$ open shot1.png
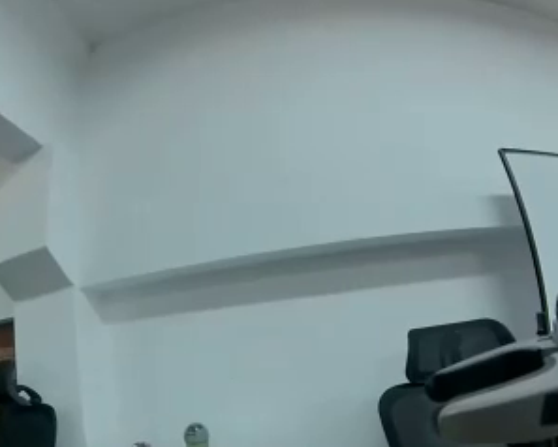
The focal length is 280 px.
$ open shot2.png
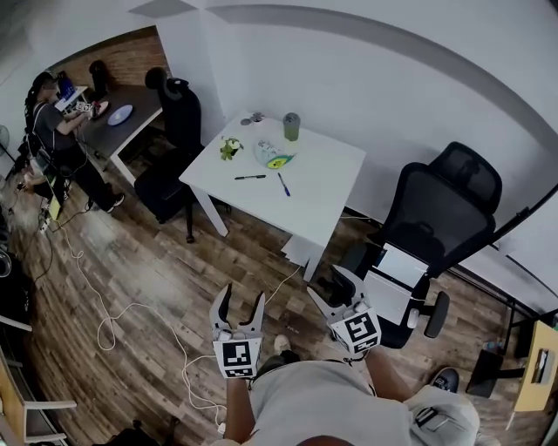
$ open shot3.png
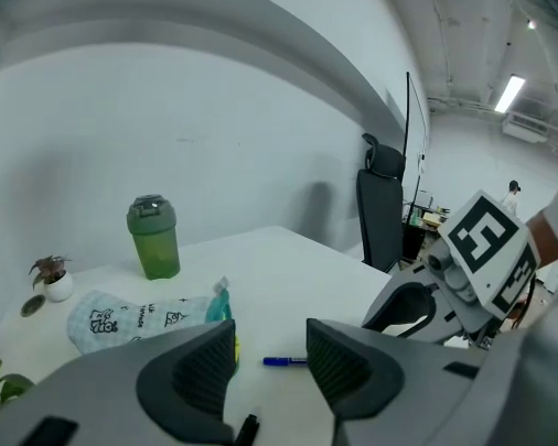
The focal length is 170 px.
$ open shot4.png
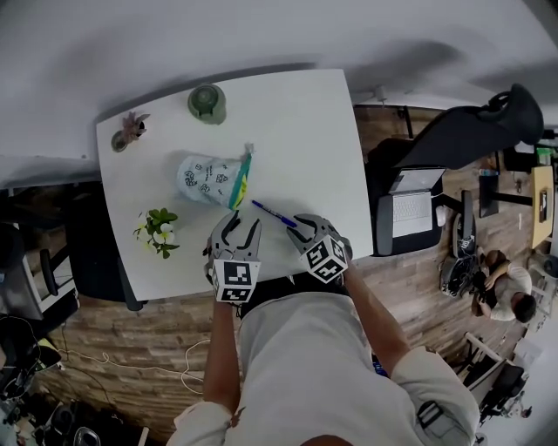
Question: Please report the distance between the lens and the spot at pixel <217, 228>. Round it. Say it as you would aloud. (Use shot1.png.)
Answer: one hundred one centimetres

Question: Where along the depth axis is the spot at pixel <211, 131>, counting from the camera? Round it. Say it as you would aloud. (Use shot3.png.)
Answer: forty-five centimetres

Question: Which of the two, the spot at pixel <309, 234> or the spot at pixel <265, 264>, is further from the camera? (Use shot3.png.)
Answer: the spot at pixel <309, 234>

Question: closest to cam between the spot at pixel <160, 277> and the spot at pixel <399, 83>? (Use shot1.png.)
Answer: the spot at pixel <160, 277>

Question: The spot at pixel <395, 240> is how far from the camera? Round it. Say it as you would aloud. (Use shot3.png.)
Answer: seventy-four centimetres

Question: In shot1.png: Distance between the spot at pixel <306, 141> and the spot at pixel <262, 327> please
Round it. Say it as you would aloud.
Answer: seventy-three centimetres

